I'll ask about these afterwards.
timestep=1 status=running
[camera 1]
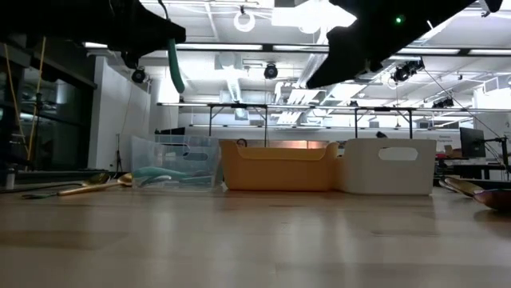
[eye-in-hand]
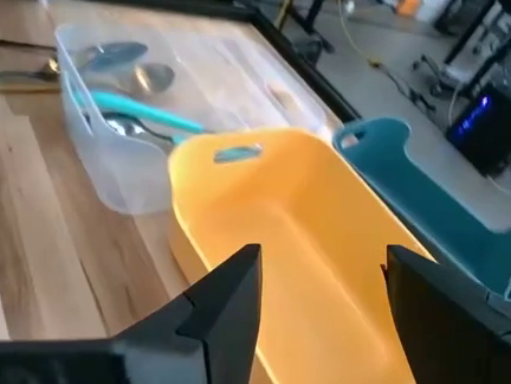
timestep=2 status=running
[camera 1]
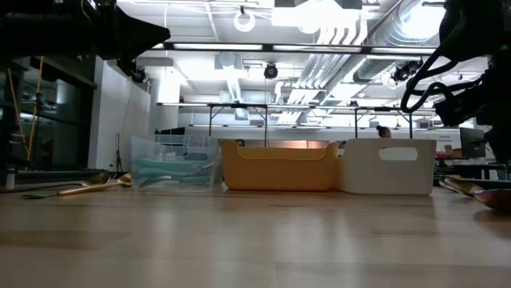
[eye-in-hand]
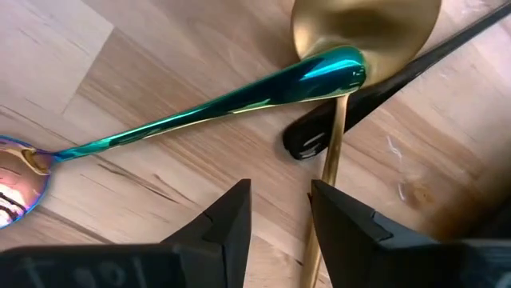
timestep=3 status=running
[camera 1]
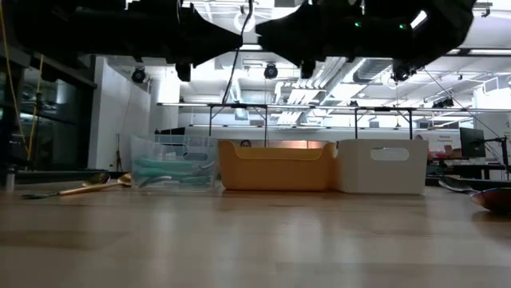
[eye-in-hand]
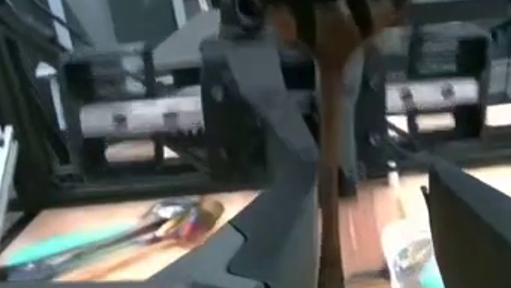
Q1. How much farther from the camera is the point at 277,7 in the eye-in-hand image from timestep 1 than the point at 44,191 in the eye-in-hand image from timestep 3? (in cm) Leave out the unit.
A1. 274.2

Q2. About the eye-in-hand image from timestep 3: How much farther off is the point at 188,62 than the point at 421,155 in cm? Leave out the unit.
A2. 40.1

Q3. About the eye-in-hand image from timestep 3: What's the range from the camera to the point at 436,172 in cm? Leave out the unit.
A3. 9.5

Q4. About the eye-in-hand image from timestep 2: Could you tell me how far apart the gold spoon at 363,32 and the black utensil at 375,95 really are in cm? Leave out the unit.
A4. 2.8

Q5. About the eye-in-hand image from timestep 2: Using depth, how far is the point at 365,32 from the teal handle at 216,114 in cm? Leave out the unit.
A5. 6.5

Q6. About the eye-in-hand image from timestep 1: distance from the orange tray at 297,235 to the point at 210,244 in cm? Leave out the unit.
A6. 8.1

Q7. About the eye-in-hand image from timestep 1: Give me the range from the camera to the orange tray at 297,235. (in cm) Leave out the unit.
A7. 33.7

